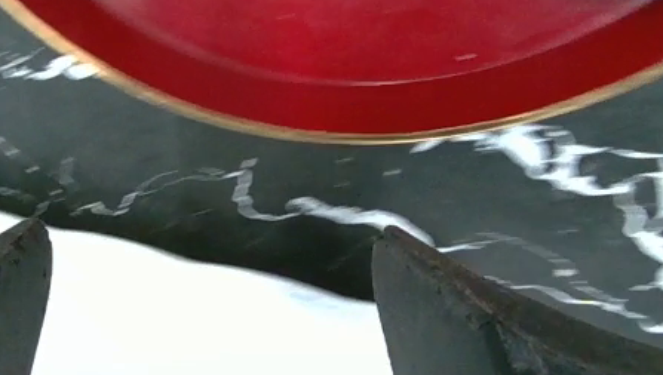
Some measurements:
(1) In terms of distance to the camera, which is greater: pixel 291,57 or pixel 315,344?
[1] pixel 291,57
[2] pixel 315,344
Solution: [2]
(2) In terms of distance to the camera, which is greater: pixel 596,286 or pixel 433,49?
[1] pixel 433,49
[2] pixel 596,286
Solution: [2]
(3) How far does pixel 258,193 lie from the point of view of this shot?
[1] 0.08 m
[2] 0.23 m
[3] 0.38 m
[4] 0.14 m
Solution: [2]
(4) Let me know the depth of pixel 377,326.
[1] 1.47 m
[2] 0.22 m
[3] 0.42 m
[4] 0.78 m
Solution: [2]
(5) Checking: how far is pixel 6,31 from my camera right now?
[1] 0.45 m
[2] 0.21 m
Solution: [2]
